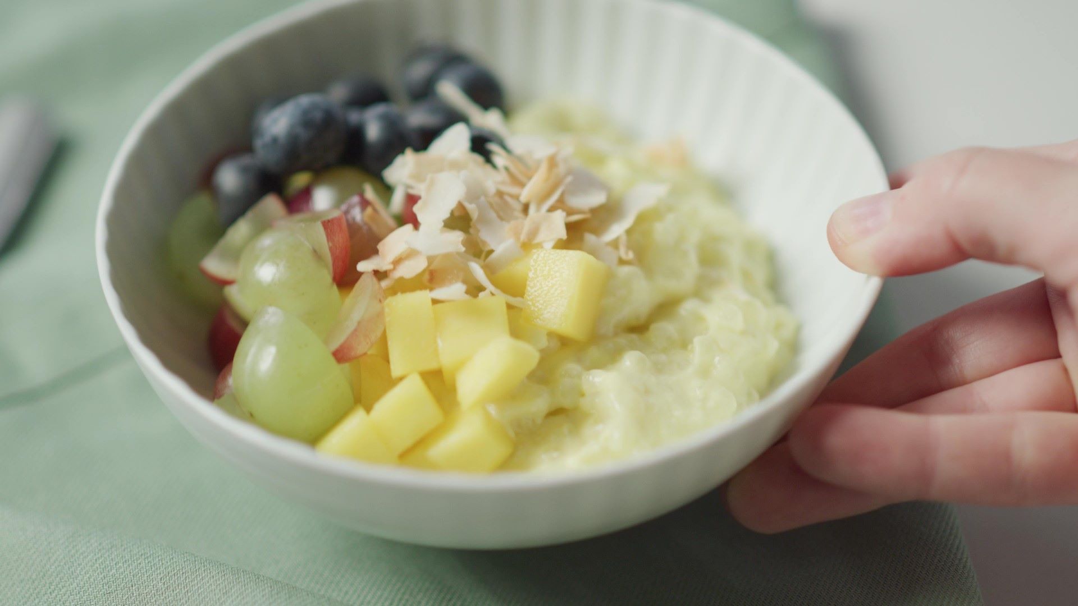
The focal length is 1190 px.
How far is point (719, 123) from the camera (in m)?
0.250
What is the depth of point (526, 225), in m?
0.198
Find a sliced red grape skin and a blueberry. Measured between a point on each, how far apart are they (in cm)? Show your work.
Sliced red grape skin: at (240, 239), depth ~ 21.2 cm
Blueberry: at (300, 135), depth ~ 21.5 cm
Difference across the image ~ 2.2 cm
Depth difference = 21.5 - 21.2 = 0.3 cm
Total distance = sqrt(difference across the image**2 + depth difference**2) = sqrt(2.2**2 + 0.3**2) = 2.2 cm
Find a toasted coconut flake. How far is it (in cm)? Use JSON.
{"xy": [472, 109], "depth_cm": 23.3}
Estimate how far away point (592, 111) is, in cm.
25.5
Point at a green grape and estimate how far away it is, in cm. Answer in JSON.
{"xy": [289, 377], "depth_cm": 17.8}
